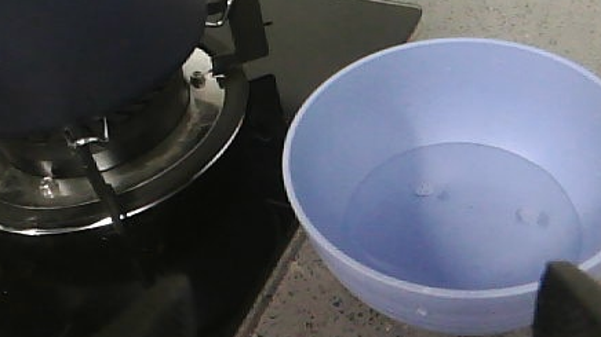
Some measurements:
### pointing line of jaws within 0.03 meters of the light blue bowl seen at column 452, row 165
No.

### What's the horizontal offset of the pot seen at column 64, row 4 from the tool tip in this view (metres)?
Roughly 0.122 meters left for the pot seen at column 64, row 4.

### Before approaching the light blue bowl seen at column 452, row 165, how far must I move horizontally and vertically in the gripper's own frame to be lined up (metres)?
Aligning the claw with the light blue bowl seen at column 452, row 165 in the end effector's frame takes 0.045 meters right and 0.064 meters down.

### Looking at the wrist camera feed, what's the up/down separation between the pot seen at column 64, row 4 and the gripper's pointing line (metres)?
A correction of 0.023 meters up.

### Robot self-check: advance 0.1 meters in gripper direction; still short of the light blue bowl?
Yes.

